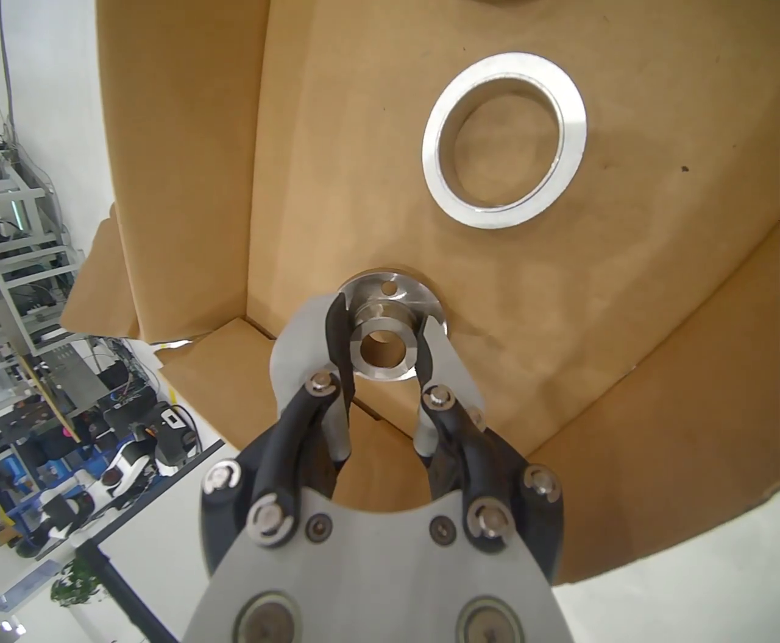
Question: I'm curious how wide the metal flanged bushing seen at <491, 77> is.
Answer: The metal flanged bushing seen at <491, 77>: about 4.9 cm.

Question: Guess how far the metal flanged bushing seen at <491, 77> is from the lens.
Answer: Somewhere near 8.3 cm.

